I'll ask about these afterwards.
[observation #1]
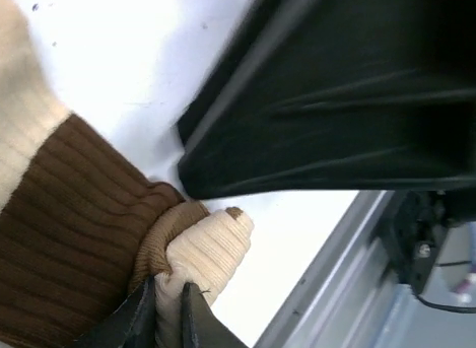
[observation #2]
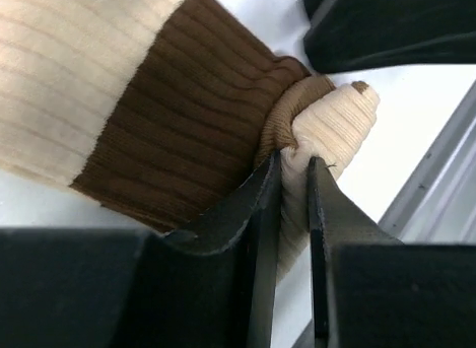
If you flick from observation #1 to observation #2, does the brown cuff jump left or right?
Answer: Right
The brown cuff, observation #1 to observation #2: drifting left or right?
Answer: Right
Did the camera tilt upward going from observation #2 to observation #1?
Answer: Yes
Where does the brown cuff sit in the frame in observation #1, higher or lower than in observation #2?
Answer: Lower
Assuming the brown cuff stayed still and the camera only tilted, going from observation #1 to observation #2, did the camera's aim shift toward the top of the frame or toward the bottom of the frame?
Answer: Toward the bottom of the frame
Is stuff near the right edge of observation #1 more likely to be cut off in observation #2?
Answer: Yes
